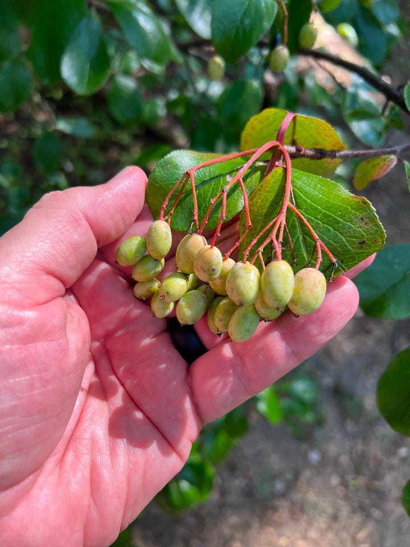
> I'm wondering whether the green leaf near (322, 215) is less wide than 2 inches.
yes
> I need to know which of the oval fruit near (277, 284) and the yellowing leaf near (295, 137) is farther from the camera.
the yellowing leaf
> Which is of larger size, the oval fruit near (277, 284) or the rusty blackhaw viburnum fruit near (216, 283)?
the rusty blackhaw viburnum fruit
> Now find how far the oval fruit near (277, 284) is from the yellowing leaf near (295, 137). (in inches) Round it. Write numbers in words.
three inches
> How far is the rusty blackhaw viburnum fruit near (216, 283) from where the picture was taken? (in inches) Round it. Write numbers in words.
eight inches
